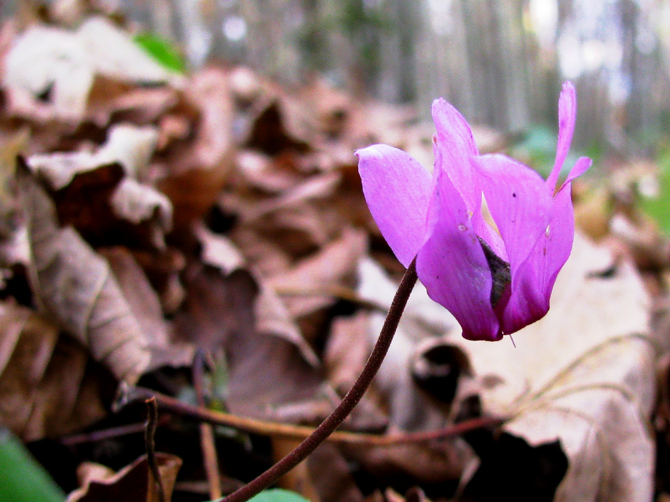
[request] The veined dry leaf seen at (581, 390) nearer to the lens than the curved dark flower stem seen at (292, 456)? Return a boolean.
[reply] False
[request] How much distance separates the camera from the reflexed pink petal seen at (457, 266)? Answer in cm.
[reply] 9.5 cm.
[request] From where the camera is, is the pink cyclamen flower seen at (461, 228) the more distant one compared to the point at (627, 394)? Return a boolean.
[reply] False
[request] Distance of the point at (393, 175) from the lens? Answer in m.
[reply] Somewhere near 0.096 m.
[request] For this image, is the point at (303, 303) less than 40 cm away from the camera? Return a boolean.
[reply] True
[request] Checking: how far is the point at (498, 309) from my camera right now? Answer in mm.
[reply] Looks like 99 mm.
